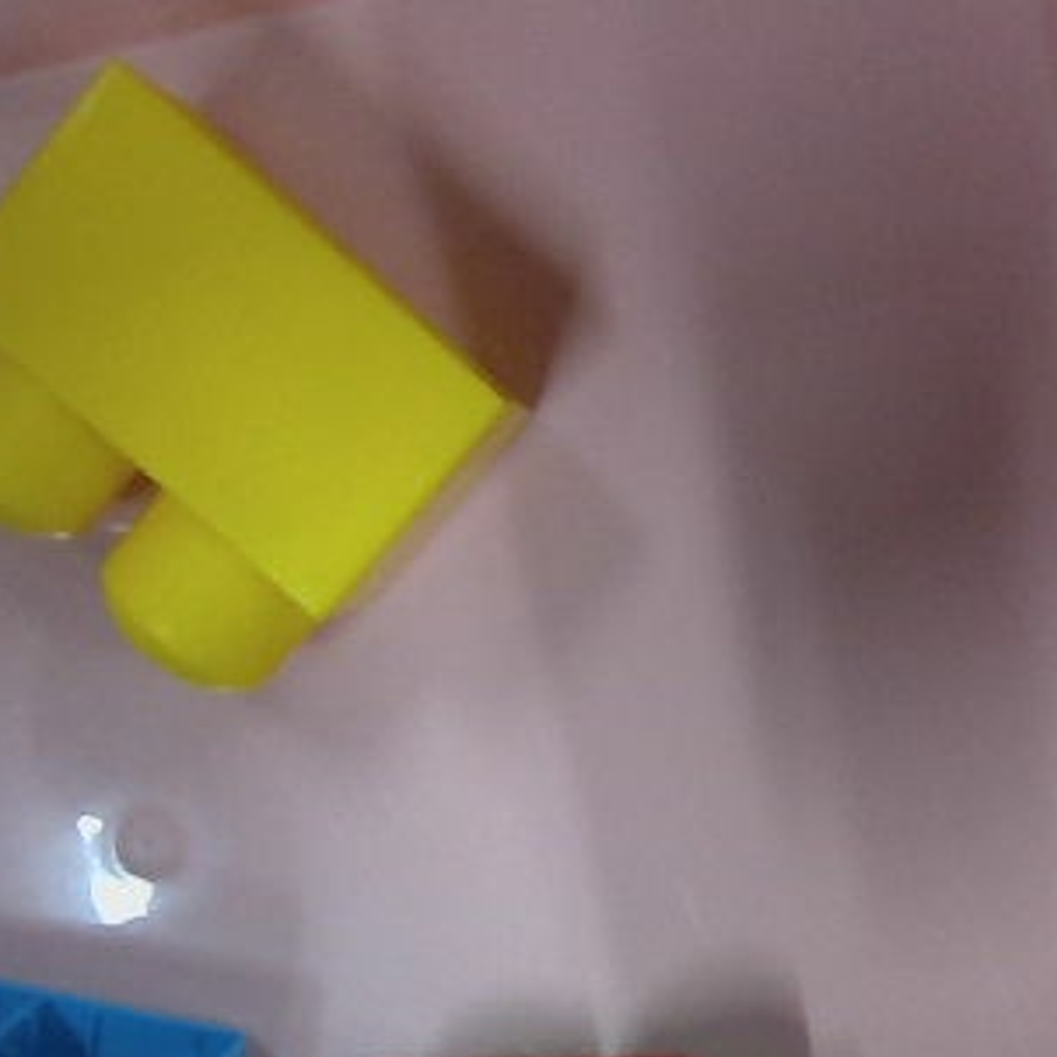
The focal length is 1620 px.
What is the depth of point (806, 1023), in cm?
25.4
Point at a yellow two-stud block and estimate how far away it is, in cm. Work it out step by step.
Pixel: (176, 330)
Opposite edges: (45, 533), (320, 230)
Size in pixels = √((320 - 45)² + (533 - 230)²) = 409 px
Physical size ≈ 5.7 cm
Depth = focal length · physical size / size in pixels = 1620 · 5.7 / 409 = 22.6 cm
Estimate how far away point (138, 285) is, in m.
0.20
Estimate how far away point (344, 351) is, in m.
0.21
